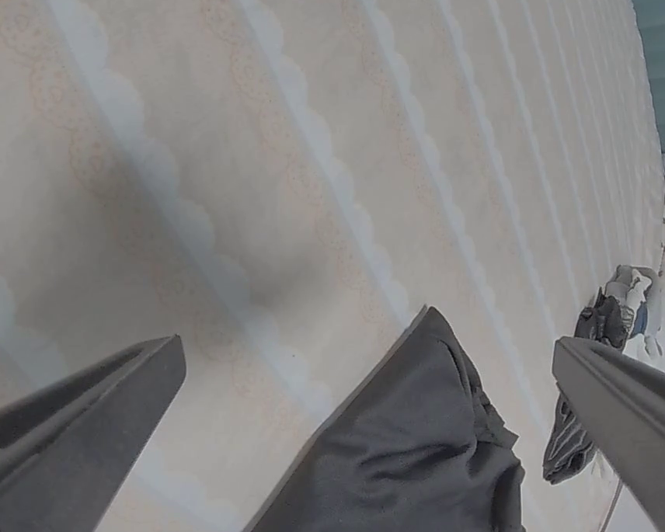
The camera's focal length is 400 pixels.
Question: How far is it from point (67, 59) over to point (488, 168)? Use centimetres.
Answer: 28.9 centimetres

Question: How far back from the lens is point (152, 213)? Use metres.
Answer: 0.150 metres

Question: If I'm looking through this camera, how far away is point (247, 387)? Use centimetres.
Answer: 19.1 centimetres

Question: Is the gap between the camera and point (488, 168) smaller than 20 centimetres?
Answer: no

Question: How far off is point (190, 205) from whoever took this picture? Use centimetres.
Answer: 15.9 centimetres

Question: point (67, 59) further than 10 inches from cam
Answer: no

